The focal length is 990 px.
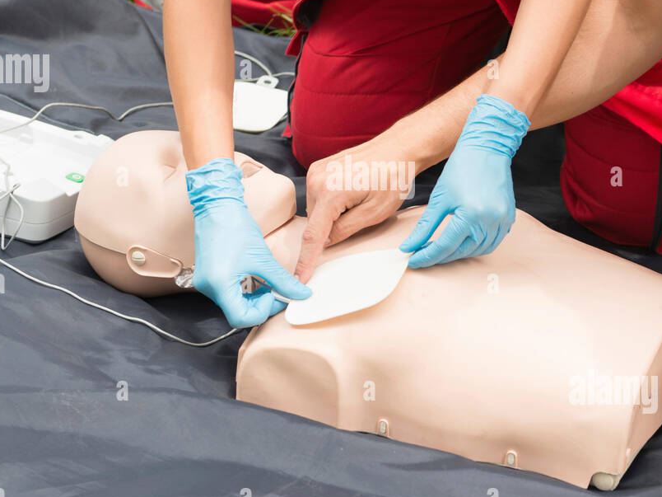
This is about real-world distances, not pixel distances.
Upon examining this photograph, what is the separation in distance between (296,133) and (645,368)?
0.96 metres

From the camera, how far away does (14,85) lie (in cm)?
211

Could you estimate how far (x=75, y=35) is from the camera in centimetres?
227

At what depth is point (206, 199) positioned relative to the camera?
1.42m

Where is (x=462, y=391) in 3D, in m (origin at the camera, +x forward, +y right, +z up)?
(1.23, 0.16, -0.18)

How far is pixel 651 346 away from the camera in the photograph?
1.22 meters

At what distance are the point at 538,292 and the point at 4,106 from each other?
1243 millimetres

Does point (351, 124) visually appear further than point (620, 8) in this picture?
Yes

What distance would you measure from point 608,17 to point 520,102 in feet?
0.74

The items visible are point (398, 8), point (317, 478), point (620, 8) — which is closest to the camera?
point (317, 478)

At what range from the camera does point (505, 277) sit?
132cm

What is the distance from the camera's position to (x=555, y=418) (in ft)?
3.91

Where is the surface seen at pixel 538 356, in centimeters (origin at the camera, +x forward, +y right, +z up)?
(121, 26, -13)

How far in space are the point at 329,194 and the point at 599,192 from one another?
2.02ft

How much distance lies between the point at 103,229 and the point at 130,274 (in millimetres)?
80

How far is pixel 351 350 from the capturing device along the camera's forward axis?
1258 mm

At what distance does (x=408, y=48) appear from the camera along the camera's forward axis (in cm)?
194

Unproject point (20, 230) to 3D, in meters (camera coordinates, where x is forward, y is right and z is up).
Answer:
(1.69, -0.52, 0.03)

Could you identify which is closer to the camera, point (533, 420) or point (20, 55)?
point (533, 420)

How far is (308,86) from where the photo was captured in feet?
6.43

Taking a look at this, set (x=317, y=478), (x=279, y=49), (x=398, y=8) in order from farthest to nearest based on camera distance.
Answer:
(x=279, y=49) > (x=398, y=8) > (x=317, y=478)

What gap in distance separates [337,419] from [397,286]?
0.19 meters
